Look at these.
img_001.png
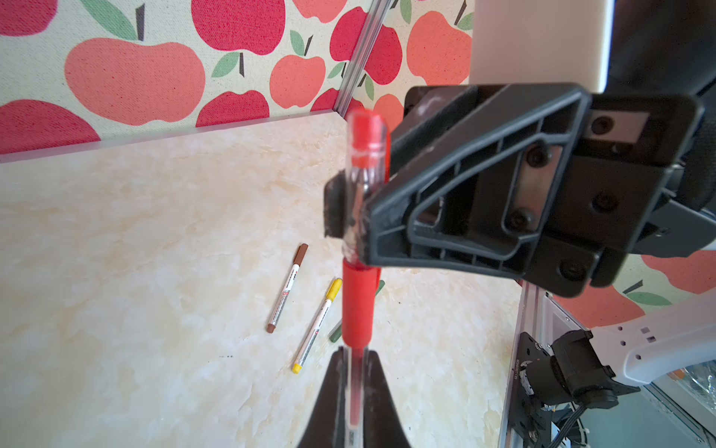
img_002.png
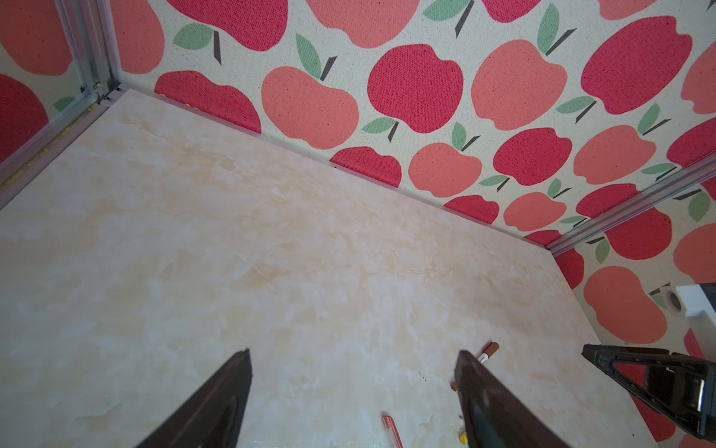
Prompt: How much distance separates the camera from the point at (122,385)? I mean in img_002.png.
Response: About 22.8 centimeters.

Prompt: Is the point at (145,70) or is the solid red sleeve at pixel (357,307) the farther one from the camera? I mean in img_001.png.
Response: The point at (145,70).

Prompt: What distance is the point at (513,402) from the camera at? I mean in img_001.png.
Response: About 41.7 centimeters.

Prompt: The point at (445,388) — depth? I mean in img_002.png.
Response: About 37.3 centimeters.

